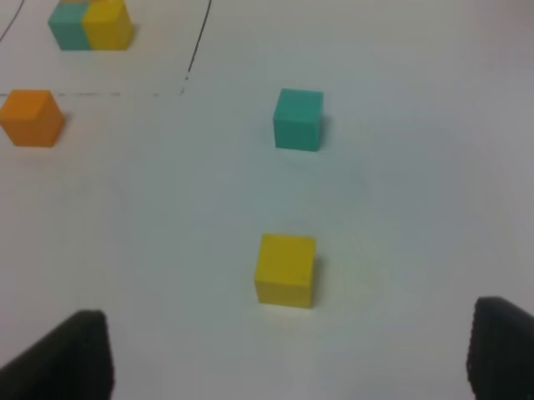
Q: Could a parallel gripper set to 7.5 centimetres close around the teal block at <298, 119>?
A: Yes.
Q: Give the 3D distance separating the teal block at <298, 119> and the orange block at <32, 117>.
A: 22.8 centimetres.
